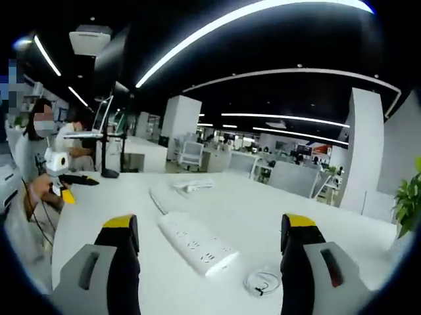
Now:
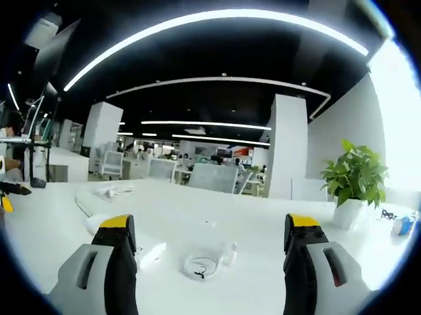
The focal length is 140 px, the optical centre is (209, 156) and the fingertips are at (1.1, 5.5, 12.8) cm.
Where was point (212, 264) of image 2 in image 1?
[275, 281]
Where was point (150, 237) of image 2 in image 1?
[223, 244]
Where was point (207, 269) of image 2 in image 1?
[268, 286]
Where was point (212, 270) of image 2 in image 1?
[273, 288]
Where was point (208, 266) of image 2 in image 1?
[271, 283]
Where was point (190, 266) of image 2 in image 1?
[253, 281]
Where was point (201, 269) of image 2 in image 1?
[263, 285]
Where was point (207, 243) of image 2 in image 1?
[276, 257]
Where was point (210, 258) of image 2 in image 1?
[275, 275]
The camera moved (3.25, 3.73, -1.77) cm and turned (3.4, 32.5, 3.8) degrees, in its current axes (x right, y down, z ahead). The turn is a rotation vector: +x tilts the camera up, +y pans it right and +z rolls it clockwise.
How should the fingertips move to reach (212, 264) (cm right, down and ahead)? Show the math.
Same point in image 1: (275, 281)
Lens distortion: too large to triangulate
Estimated depth ≈ 20.9 cm
Right of the camera ≈ 0.4 cm
Down from the camera ≈ 20.6 cm
Offset = (right, down, depth) − fingertips = (0.4, 20.6, 20.9) − (1.1, 5.5, 12.8) = (-0.7, 15.1, 8.1) cm
Between the fingers? no
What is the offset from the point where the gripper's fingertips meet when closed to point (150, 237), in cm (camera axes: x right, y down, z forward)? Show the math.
Same point in image 1: (223, 244)
Lens distortion: too large to triangulate
Estimated depth ≈ 24.4 cm
Right of the camera ≈ -12.8 cm
Down from the camera ≈ 17.5 cm
Offset = (right, down, depth) − fingertips = (-12.8, 17.5, 24.4) − (1.1, 5.5, 12.8) = (-13.9, 12.0, 11.6) cm
Between the fingers? no
